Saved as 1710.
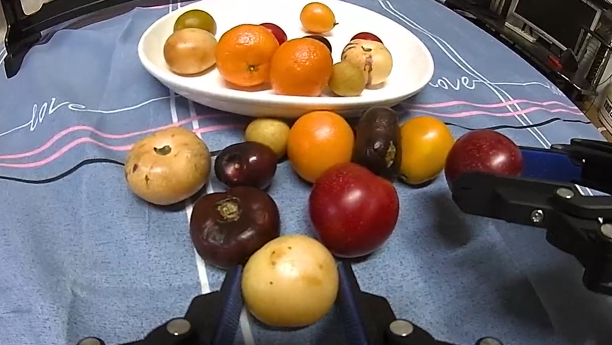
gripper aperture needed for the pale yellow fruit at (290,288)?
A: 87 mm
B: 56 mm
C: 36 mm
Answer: C
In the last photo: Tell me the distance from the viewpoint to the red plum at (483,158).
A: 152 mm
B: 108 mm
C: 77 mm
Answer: B
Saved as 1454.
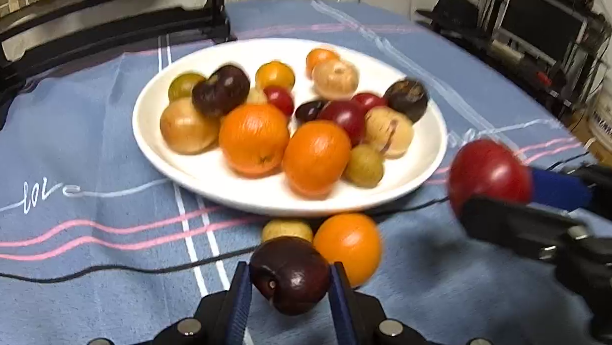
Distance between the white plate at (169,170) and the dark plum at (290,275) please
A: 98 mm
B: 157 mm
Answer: A
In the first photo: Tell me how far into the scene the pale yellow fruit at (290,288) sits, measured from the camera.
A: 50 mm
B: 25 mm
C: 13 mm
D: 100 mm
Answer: D
